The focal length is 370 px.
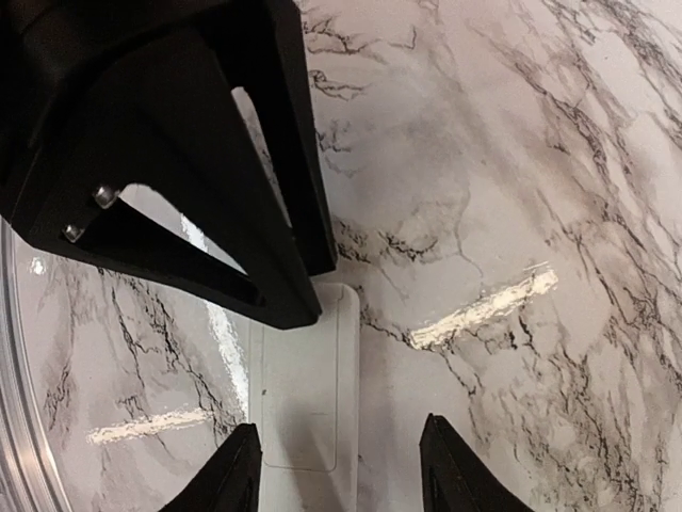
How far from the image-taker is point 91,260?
0.242ft

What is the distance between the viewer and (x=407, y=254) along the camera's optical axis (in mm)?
135

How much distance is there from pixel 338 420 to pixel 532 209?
0.351 feet

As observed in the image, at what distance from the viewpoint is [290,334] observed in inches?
4.47

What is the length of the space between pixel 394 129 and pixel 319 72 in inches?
1.89

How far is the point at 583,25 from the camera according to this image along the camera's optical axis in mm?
146

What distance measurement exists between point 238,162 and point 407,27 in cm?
15.0

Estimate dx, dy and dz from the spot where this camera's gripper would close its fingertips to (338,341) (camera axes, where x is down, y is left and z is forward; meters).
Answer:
(-0.024, 0.001, 0.017)

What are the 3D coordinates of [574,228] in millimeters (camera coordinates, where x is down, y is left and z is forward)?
(-10, -98, 127)

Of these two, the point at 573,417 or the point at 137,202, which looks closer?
the point at 573,417

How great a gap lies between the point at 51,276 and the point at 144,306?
7.2cm

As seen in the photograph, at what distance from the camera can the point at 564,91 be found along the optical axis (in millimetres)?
139

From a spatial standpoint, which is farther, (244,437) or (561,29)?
(561,29)

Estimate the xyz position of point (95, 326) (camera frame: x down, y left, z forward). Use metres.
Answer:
(0.035, 0.113, 0.148)

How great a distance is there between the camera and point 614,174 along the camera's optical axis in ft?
0.420

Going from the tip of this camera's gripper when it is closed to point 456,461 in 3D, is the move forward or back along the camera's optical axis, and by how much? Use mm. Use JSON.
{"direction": "back", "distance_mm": 25}

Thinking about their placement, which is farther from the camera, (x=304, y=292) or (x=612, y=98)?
(x=612, y=98)

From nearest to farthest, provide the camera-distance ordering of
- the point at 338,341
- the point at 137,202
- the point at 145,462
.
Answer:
1. the point at 338,341
2. the point at 145,462
3. the point at 137,202

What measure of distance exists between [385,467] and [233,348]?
0.074m

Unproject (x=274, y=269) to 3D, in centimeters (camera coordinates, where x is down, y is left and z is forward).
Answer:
(0.3, 1.2, 7.7)

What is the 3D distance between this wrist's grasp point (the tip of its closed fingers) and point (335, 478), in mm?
21

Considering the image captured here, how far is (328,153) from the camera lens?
0.148 m

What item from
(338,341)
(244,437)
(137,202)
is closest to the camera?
(244,437)

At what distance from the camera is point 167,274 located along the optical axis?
0.083 metres

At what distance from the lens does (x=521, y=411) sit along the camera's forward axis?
0.116 meters

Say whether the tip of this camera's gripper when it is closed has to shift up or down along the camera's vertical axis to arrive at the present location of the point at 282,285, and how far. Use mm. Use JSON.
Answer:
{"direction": "up", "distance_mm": 44}

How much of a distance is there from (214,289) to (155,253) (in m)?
0.018
